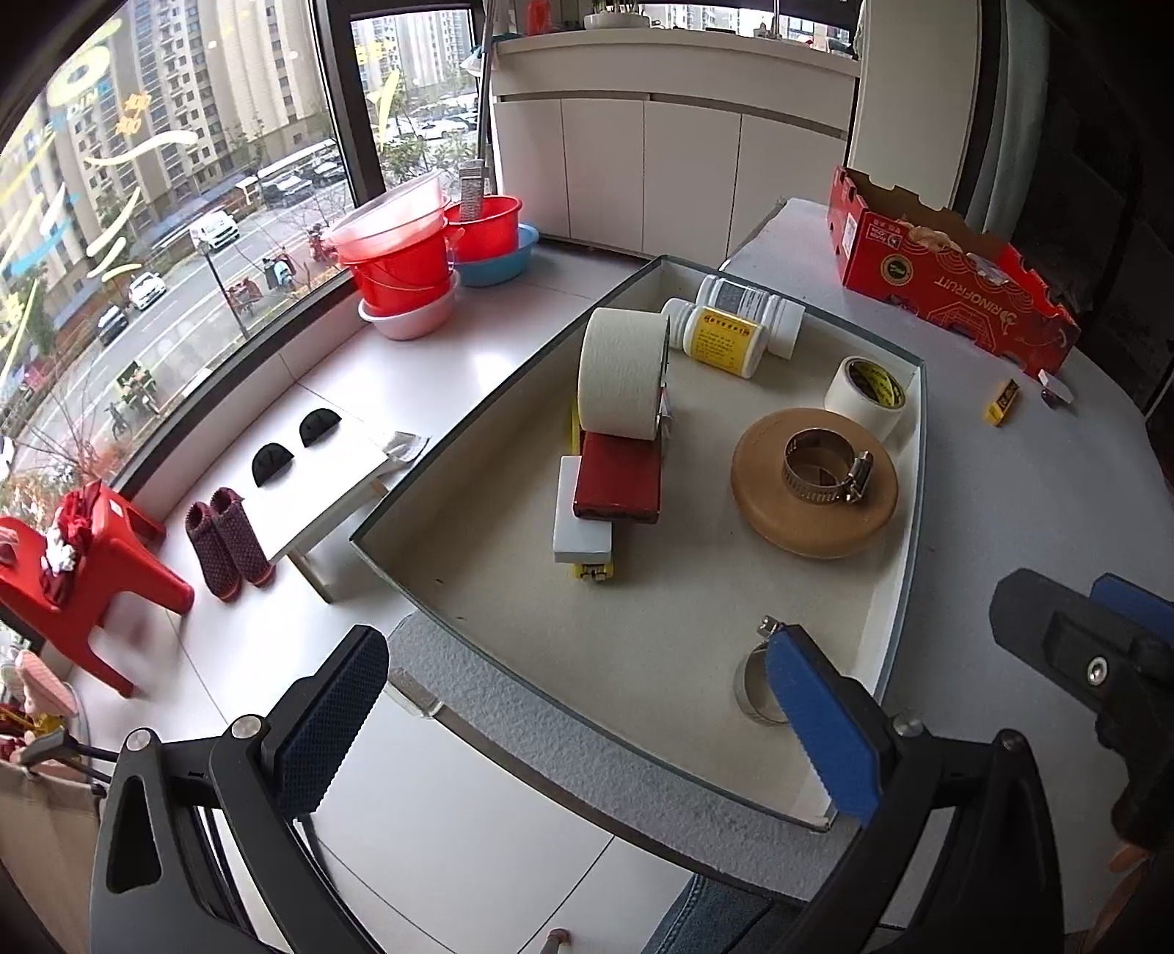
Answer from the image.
<question>Between saying the red box at <894, 256> is on the photo's right and saying it is on the photo's left, which is accurate, the first or the second?</question>
<answer>The first.</answer>
<question>Tap the masking tape roll at <870, 405> on its side farthest from the white tape roll at <625, 346>. Does it scoot right or left as the camera sees it?</question>
<answer>Left.</answer>
